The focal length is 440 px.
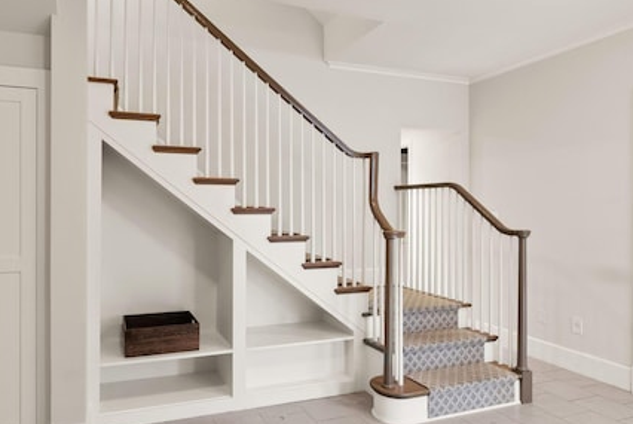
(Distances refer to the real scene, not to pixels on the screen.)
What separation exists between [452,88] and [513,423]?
10.9 ft

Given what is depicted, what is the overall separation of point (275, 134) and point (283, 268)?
1.40 m

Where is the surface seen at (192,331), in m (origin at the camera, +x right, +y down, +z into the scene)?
(-0.84, 0.80, 2.88)

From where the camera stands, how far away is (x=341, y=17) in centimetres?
402

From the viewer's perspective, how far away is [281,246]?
10.4 ft

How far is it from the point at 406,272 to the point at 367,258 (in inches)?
29.9

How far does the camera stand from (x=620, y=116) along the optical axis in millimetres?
3793

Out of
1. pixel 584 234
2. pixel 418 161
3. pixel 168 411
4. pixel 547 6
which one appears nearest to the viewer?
pixel 168 411

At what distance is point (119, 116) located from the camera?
102 inches

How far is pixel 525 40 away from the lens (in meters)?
4.01

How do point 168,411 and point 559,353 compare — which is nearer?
point 168,411

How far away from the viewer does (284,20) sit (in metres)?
4.13

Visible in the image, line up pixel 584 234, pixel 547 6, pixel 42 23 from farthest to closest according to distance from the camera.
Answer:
pixel 584 234
pixel 547 6
pixel 42 23

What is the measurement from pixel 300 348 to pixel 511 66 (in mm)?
3376

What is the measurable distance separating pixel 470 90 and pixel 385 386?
3.43m

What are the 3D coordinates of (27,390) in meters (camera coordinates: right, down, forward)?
(-1.61, 0.99, 2.26)

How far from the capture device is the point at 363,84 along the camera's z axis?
4477 mm

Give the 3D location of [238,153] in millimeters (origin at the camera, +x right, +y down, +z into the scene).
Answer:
(-680, -495, 3724)

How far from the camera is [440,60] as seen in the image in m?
4.40

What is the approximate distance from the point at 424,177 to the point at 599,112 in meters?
1.91

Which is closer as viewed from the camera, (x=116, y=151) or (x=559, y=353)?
(x=116, y=151)

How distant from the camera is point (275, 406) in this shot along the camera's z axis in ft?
10.2
